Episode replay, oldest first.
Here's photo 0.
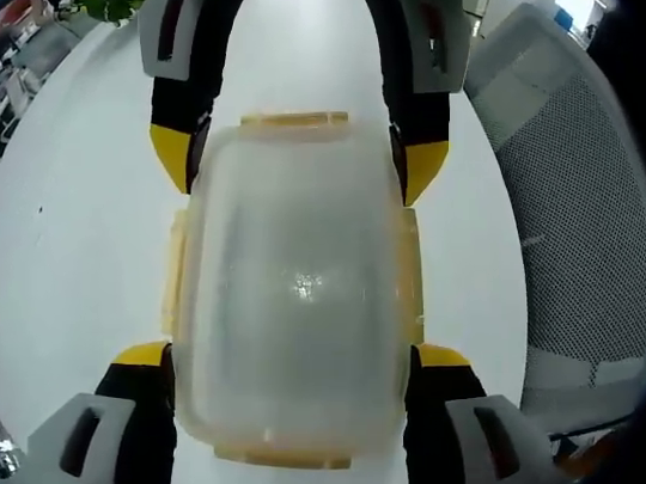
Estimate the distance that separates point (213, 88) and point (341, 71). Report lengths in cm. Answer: 22.0
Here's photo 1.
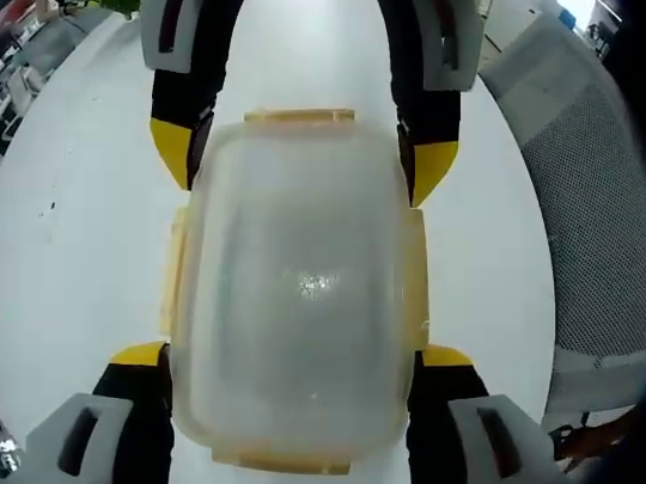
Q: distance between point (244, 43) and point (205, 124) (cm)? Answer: 28.8
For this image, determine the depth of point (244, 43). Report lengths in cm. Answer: 26.2
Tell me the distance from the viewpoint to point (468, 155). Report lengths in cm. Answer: 20.8
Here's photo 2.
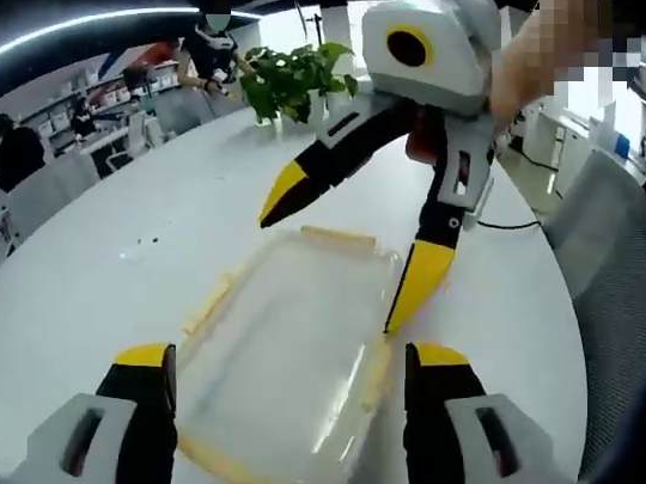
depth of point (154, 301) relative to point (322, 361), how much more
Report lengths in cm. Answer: 4.6
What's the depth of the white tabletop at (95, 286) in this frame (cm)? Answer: 24.9
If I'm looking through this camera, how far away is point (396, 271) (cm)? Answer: 26.4
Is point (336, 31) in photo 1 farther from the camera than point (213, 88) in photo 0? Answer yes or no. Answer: Yes
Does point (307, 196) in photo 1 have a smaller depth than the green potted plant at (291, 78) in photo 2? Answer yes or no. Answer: Yes
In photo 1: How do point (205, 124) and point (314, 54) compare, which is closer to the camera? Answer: point (205, 124)
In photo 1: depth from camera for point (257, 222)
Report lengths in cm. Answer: 13.7
